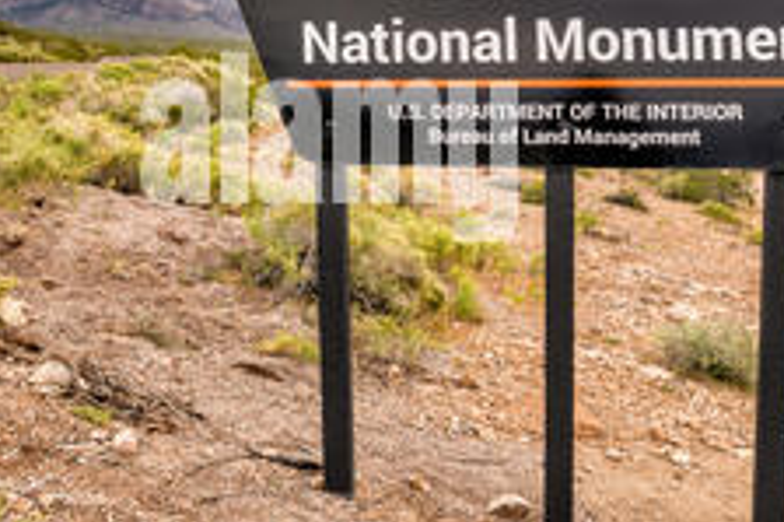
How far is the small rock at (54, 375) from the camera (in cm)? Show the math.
Opposite edges: (28, 379), (74, 379)
Actual span ≈ 23.1 cm
Span in pixels = 74 − 28 = 46 px
Focal length ≈ 940 px
Depth = focal length × actual span ÷ span in pixels = 940 × 23.1 ÷ 46 = 472.0 cm
